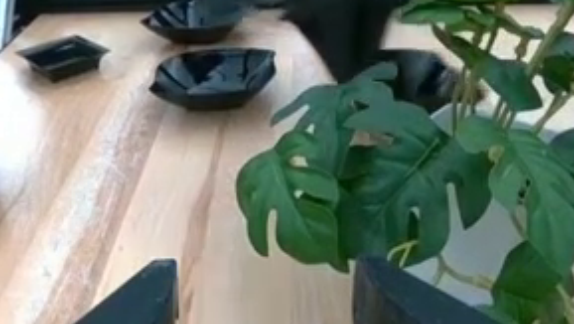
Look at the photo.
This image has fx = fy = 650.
**Question:** how about the point at (38, 84), is it farther than 0.82m from the camera
**Answer:** No.

**Question:** camera to the point at (189, 74) distance pls
**Answer:** The depth is 0.476m.

**Question:** I need to know if the point at (94, 171) is closer than 0.29m to the camera.
**Answer:** No.

**Question:** Find the real distance, not the image one, between the point at (559, 241) and the point at (66, 165).
**Answer:** Roughly 0.301m in a straight line.

**Question:** Could you estimate how far the point at (66, 165) is from the camera?
**Answer:** I'd estimate 0.407m.

**Question:** How far away does the point at (382, 289) sit from the point where this was shot?
**Answer:** 0.095m, roughly.

**Question:** The point at (189, 74) and the point at (382, 289): distance?
**Answer:** Just about 0.400m.

